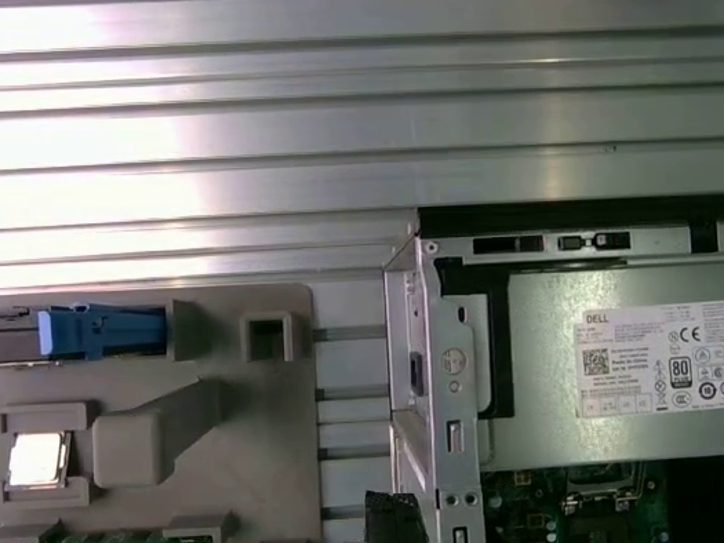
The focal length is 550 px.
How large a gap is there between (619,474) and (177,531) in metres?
0.279

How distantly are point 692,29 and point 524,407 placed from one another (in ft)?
1.094

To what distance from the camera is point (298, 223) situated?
36.9 centimetres

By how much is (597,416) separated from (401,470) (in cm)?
12.8

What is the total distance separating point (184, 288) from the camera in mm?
359

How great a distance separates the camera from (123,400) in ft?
1.142

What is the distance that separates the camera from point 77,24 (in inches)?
14.73

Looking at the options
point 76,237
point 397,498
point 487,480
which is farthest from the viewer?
point 76,237

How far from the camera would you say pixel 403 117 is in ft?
1.237

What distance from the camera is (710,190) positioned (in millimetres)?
379

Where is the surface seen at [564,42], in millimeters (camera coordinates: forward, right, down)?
(385, 141, -159)

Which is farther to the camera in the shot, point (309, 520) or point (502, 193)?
point (502, 193)

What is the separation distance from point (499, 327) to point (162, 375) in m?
0.241

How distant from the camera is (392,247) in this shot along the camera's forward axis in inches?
14.55

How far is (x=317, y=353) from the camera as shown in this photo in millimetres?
362

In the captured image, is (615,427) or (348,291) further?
(348,291)

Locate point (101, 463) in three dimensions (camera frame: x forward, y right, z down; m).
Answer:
(0.212, -0.104, 0.077)
